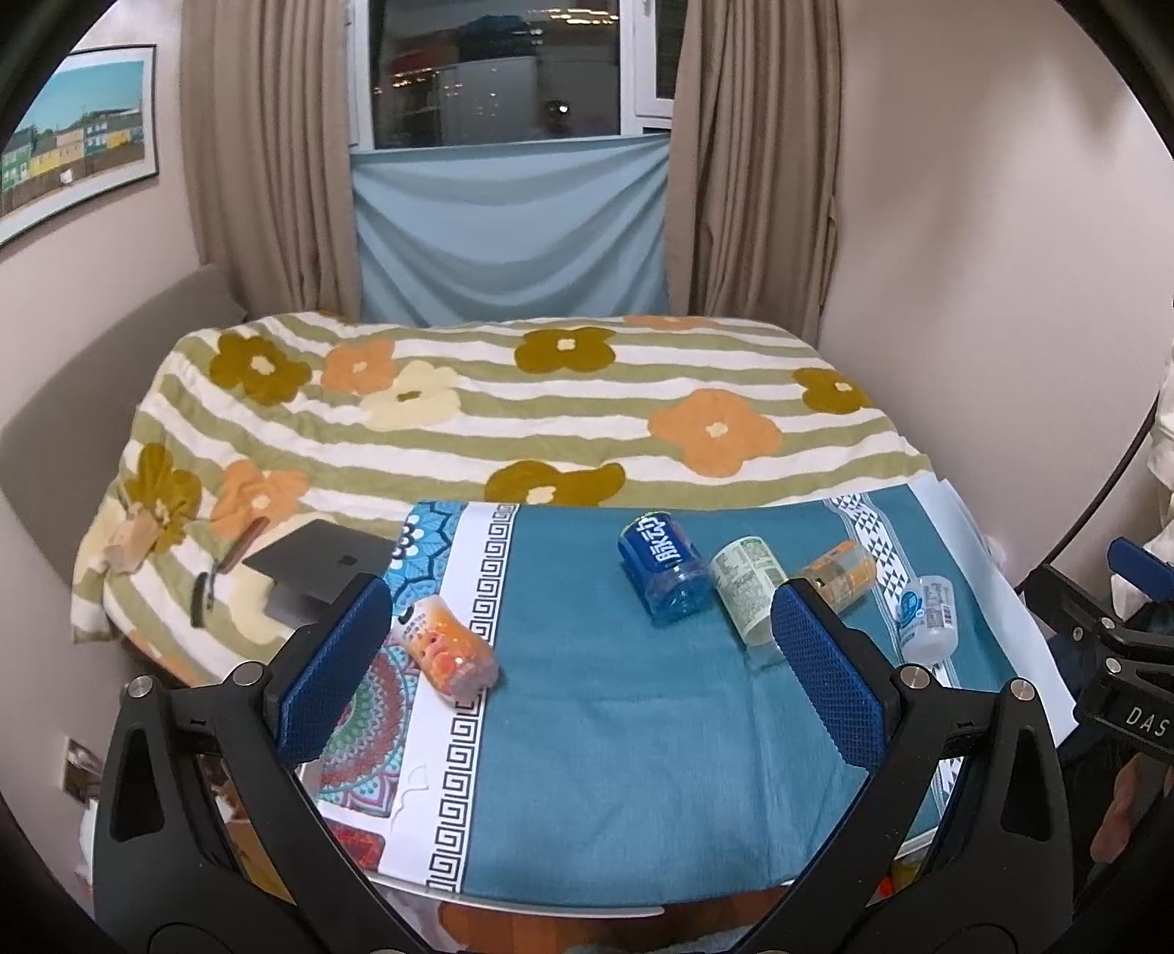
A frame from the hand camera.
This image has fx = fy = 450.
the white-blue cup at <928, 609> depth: 0.315 m
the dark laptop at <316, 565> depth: 0.574 m
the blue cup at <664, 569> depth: 0.376 m
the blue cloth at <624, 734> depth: 0.312 m
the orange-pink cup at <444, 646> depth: 0.316 m
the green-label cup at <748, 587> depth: 0.357 m
